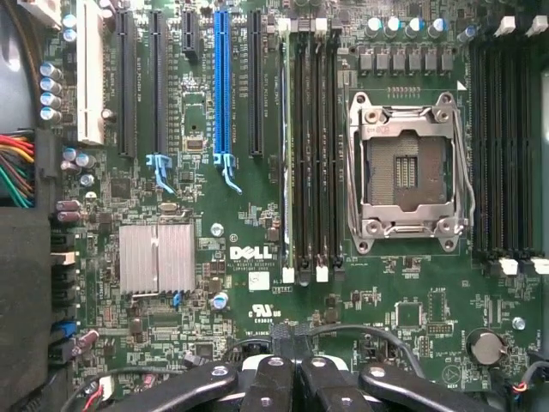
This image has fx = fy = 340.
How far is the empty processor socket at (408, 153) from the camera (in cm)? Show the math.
Physical size ~ 8.3 cm
Opposite edges: (408, 106), (410, 237)
Apparent size = sqrt((410 - 408)**2 + (237 - 106)**2) = 131 px
Depth = focal length * physical size / apparent size = 340 * 8.3 / 131 = 21.5 cm
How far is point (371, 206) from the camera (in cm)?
21.3
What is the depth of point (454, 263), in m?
0.219
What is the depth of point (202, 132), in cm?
21.7
